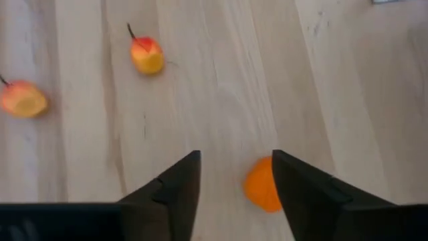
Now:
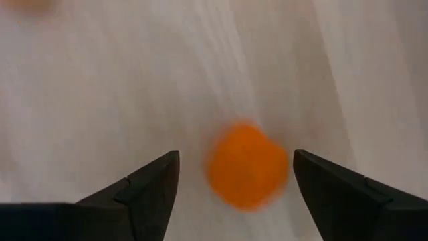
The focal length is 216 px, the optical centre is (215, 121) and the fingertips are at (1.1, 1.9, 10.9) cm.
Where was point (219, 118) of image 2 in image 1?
[253, 152]
